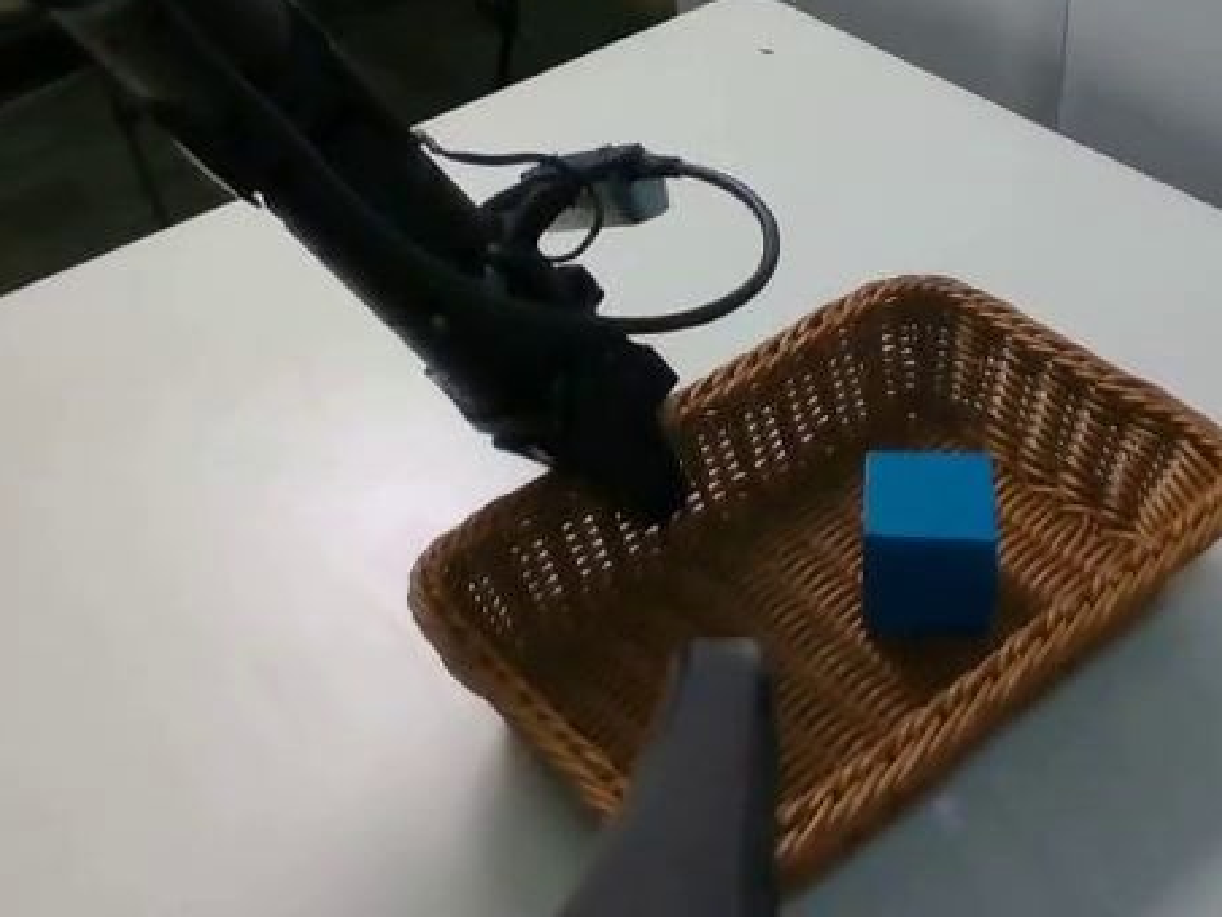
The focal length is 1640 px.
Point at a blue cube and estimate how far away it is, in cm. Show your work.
Location: (932, 540)
Opposite edges: (930, 451), (930, 635)
Size in pixels = 635 − 451 = 184 px
Actual size ≈ 7.2 cm
Distance = focal length × actual size / size in pixels = 1640 × 7.2 / 184 = 64.2 cm
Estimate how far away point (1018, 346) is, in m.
0.717
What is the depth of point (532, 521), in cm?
64.7
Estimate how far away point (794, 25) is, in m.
1.105
